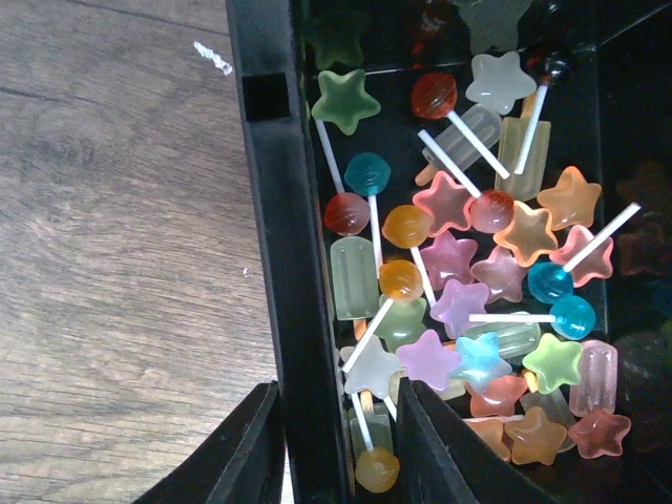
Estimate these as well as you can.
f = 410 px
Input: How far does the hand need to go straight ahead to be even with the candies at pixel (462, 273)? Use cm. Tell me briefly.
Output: Still 5.6cm.
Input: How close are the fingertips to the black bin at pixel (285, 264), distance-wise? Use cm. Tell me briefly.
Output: 4.3cm in a straight line.
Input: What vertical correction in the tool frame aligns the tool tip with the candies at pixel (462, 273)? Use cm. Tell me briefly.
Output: 0.6cm up relative to the gripper axis.
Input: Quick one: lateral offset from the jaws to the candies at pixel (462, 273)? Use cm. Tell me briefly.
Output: 4.2cm to the right or so.
